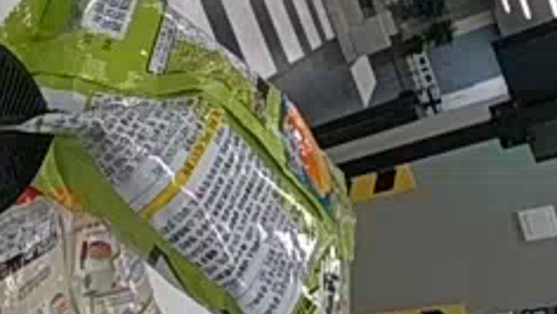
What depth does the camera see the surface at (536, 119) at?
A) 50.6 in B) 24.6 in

A

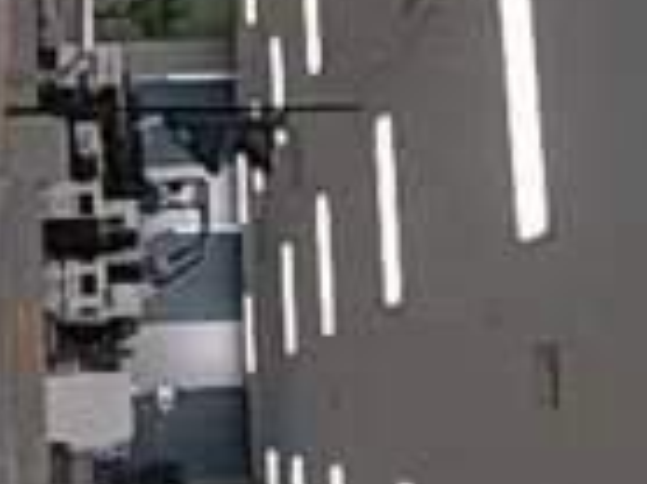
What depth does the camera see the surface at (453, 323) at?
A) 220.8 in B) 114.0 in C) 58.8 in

A

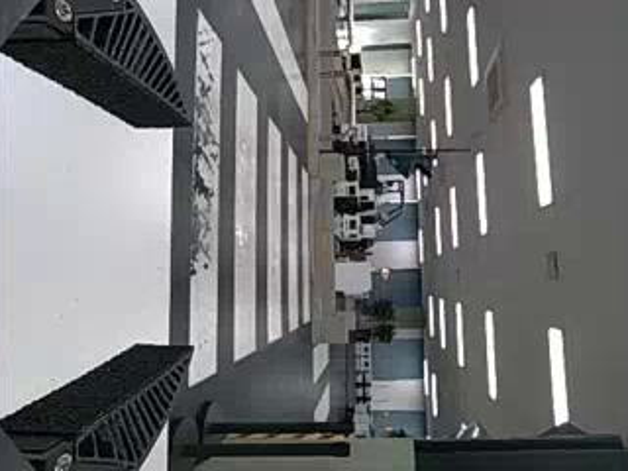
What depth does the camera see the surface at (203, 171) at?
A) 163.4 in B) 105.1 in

B

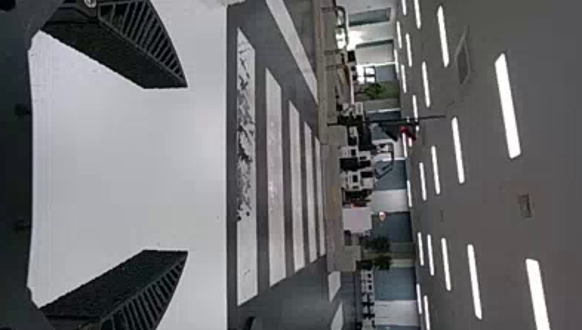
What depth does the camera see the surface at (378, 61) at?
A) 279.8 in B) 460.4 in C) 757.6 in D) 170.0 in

B

